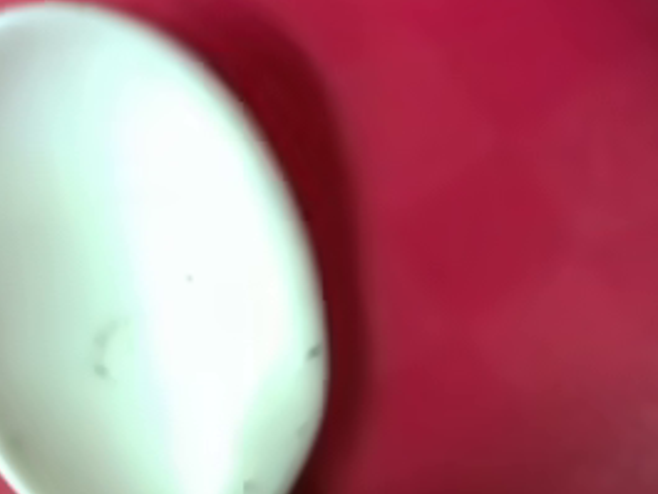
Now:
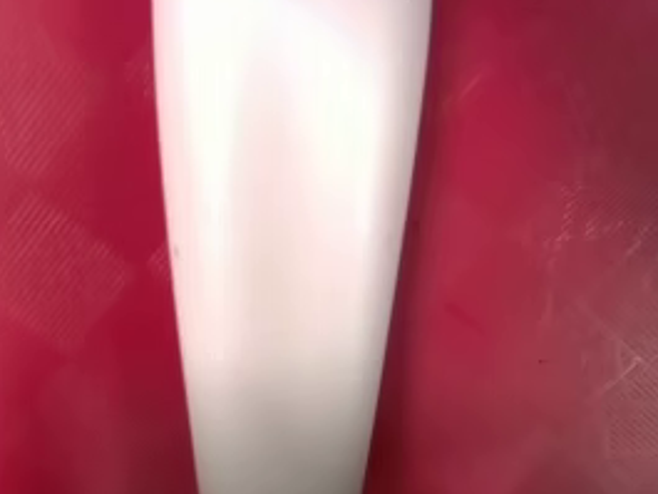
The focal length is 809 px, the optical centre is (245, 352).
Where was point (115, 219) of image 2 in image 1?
out of view
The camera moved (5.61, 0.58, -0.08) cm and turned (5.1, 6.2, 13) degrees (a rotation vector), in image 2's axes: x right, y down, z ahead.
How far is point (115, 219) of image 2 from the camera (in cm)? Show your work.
Same point in image 1: out of view, so can't triangulate
Depth ≈ 7.6 cm
